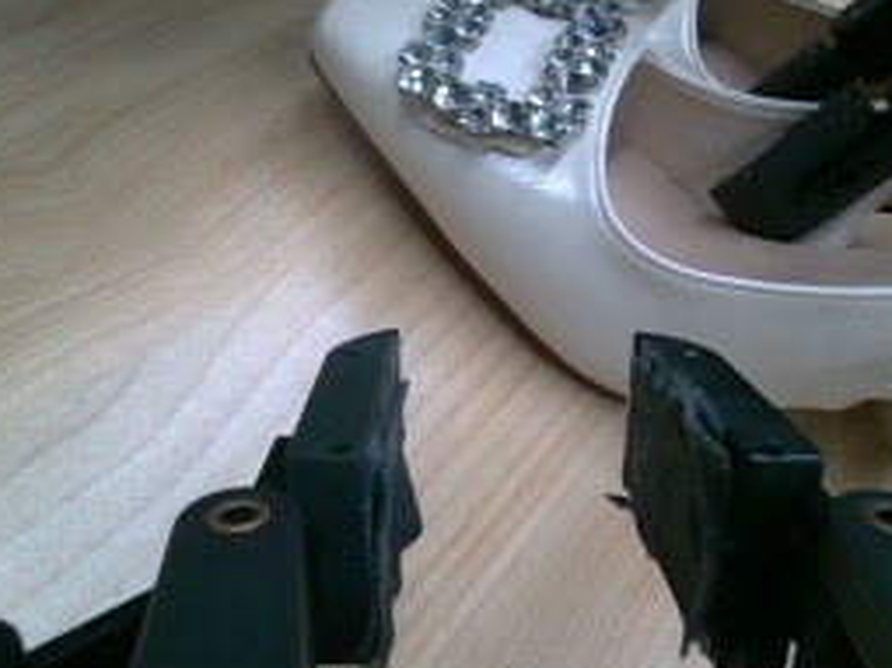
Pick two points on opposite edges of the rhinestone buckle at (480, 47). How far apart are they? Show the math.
Physical size ≈ 3.8 cm
Opposite edges: (423, 25), (585, 90)
Apparent size = sqrt((585 - 423)^2 + (90 - 25)^2) = 175 px
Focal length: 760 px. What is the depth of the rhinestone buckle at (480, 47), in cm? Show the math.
Depth = focal length * physical size / apparent size = 760 * 3.8 / 175 = 16.5 cm
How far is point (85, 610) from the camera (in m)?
0.124
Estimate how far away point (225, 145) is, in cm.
17.7
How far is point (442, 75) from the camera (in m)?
0.159
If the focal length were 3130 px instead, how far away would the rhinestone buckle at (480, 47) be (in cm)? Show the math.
Depth = focal length * physical size / apparent size = 3130 * 3.8 / 175 = 68.0 cm
